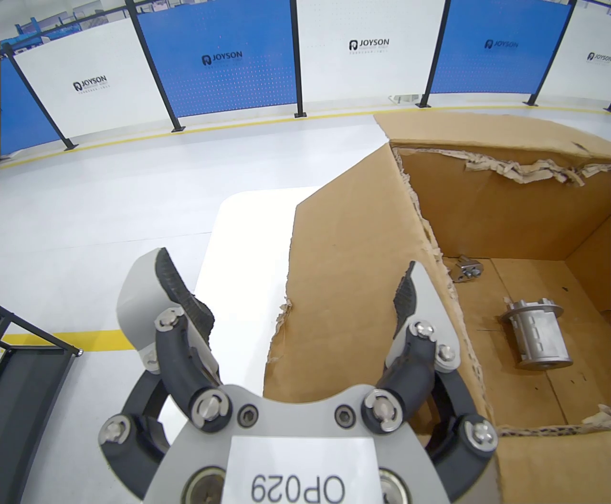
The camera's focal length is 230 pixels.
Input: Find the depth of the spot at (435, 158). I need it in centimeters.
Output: 22.1 centimeters
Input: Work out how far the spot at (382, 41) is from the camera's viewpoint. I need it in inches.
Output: 86.0 inches
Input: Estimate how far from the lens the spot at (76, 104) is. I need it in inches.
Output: 91.3 inches
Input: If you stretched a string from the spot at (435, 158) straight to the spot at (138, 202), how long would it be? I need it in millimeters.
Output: 2047 millimeters
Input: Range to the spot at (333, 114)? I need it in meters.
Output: 2.608 meters
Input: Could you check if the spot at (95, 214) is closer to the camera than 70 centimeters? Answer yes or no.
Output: No
